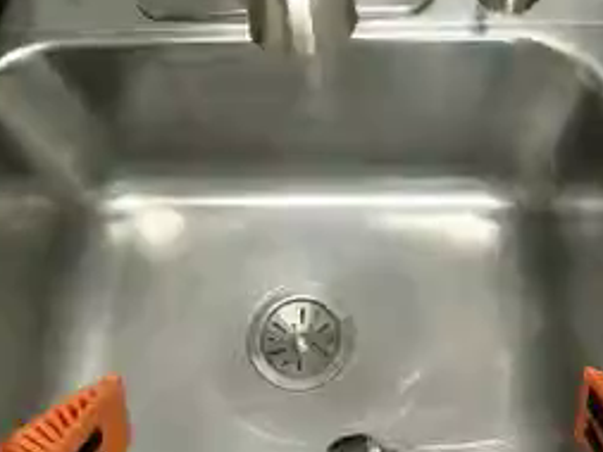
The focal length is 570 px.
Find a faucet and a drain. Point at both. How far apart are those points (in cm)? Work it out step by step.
Faucet: at (303, 8), depth ≈ 25.6 cm
Drain: at (296, 339), depth ≈ 61.3 cm
Difference across the image ≈ 20.3 cm
Depth difference = 61.3 − 25.6 = 35.7 cm
Distance = √(difference across the image² + depth difference²) = √(20.3² + 35.7²) = 41.1 cm
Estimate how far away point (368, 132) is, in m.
0.584
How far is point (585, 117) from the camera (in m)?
0.480
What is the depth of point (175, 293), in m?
0.625
